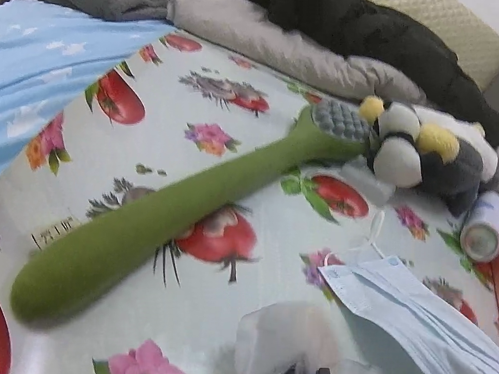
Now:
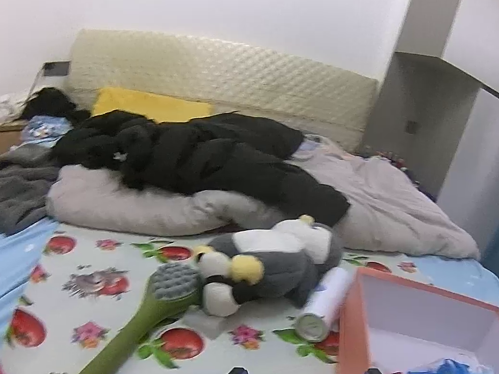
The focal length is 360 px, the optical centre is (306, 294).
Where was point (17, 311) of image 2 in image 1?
[111, 74]
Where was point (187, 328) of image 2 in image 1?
[345, 182]
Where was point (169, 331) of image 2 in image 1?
[323, 177]
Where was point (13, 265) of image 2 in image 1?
[111, 43]
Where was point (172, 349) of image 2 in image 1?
[328, 198]
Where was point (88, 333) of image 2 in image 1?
[209, 135]
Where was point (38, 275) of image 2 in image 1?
[147, 54]
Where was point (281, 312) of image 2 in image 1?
[440, 213]
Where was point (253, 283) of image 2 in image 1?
[446, 161]
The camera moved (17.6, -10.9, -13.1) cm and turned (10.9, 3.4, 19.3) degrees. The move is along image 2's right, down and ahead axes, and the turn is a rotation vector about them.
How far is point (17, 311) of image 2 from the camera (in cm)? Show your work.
Same point in image 1: (111, 74)
Lens distortion: too large to triangulate
Depth ≈ 39.8 cm
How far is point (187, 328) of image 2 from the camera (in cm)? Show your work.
Same point in image 1: (345, 182)
Lens distortion: too large to triangulate
Depth ≈ 54.0 cm
